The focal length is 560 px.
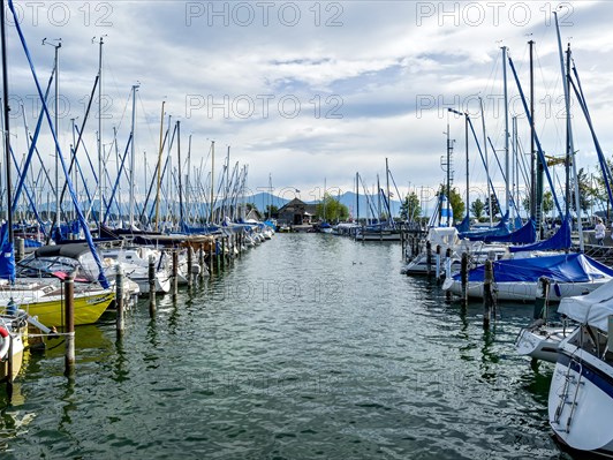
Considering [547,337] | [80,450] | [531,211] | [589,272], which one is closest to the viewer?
[80,450]

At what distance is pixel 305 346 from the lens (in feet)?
61.6

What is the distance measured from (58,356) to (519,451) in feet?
42.4

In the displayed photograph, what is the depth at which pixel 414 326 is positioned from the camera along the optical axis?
22219mm

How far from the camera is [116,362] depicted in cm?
1656

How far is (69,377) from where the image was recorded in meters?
14.8

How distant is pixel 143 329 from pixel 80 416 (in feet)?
29.7

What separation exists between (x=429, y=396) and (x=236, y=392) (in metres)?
4.75

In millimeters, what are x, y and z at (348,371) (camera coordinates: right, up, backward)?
(1178, -3976, -15823)

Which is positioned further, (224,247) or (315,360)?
(224,247)

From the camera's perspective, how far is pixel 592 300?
414 inches

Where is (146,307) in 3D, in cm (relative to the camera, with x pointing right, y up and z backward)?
(-736, -356, -2587)

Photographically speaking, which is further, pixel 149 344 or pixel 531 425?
pixel 149 344

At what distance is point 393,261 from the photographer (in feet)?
175

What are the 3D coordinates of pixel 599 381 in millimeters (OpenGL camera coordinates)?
(4865, -2506, -9422)

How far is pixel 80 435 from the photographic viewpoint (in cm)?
1137

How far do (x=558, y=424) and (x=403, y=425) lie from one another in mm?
3059

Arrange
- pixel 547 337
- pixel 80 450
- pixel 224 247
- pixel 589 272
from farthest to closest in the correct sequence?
pixel 224 247 → pixel 589 272 → pixel 547 337 → pixel 80 450

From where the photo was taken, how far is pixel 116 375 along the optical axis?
1533 cm

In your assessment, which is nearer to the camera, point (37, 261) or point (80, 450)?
point (80, 450)

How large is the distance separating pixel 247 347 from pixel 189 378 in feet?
12.0

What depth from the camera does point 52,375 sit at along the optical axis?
591 inches

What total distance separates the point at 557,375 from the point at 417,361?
618 centimetres
